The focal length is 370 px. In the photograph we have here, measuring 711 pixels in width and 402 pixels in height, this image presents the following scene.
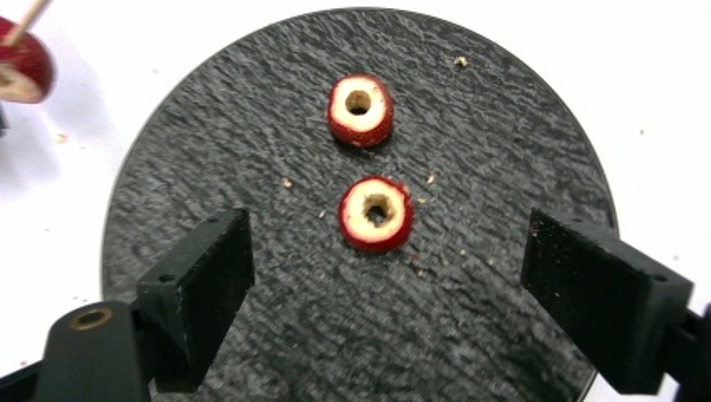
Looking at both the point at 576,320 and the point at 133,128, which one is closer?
the point at 576,320

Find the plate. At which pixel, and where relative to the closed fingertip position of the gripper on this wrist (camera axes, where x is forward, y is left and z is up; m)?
(208, 151), offset (0.059, 0.077, 0.030)

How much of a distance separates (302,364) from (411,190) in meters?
0.086

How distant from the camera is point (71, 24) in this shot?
0.220 meters

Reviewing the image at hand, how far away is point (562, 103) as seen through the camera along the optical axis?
15.2 centimetres

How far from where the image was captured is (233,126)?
174 millimetres

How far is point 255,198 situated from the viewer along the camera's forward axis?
0.168 metres

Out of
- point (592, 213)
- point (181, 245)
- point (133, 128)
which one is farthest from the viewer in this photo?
point (133, 128)

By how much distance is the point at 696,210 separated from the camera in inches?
6.23

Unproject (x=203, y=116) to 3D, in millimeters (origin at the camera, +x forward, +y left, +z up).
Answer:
(172, 72, 40)

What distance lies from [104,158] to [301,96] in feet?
0.367

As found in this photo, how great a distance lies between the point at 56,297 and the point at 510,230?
21.3 centimetres

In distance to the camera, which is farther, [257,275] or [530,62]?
[530,62]

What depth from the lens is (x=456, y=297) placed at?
0.147 m

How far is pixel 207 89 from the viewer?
174 millimetres

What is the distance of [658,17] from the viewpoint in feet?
0.599

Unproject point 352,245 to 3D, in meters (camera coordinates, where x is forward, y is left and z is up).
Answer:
(0.159, 0.001, -0.020)

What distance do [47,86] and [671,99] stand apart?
0.268 m
